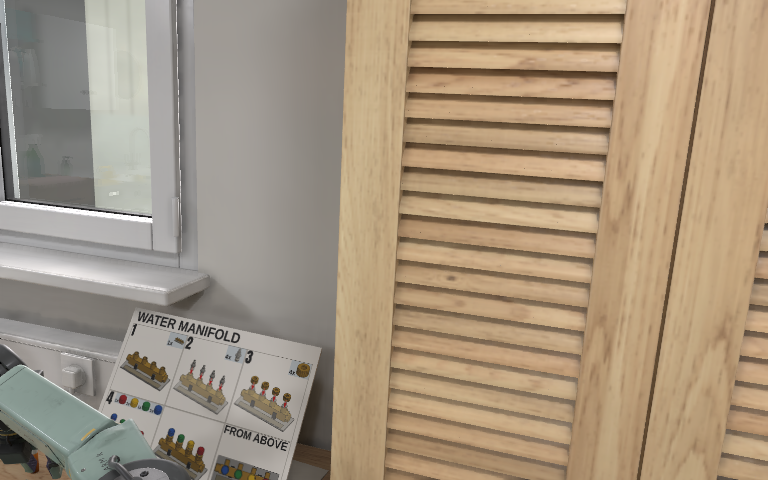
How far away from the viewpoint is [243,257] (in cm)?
120.3

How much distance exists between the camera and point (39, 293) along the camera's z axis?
54.93 inches

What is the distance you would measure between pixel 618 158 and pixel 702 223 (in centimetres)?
9.8

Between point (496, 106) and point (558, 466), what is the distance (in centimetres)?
40.0

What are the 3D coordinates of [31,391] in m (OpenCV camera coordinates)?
(-0.402, 0.173, 0.673)

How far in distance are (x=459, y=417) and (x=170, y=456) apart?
0.617 meters

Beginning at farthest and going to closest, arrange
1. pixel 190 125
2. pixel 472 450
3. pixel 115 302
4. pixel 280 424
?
1. pixel 115 302
2. pixel 190 125
3. pixel 280 424
4. pixel 472 450

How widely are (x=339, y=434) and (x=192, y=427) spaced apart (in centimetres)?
44.0

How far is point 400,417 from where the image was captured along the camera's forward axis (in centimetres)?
70.2

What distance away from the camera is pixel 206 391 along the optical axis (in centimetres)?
106.3

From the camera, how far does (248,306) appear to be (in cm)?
122.1

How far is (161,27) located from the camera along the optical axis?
1.144 m

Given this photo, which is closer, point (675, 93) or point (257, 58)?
point (675, 93)

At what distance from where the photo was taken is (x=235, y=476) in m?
0.991

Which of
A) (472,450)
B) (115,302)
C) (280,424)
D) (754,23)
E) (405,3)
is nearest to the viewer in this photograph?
(754,23)

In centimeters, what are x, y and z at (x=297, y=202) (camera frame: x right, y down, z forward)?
(-16.7, -7.3, 114.2)

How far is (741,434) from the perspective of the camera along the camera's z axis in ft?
1.938

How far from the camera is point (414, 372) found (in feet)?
2.265

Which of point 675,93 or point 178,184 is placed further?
point 178,184

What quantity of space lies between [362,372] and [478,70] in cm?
36.5

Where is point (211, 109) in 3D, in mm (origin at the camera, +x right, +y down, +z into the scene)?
(-340, -257, 1163)

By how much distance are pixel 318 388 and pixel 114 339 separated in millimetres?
510
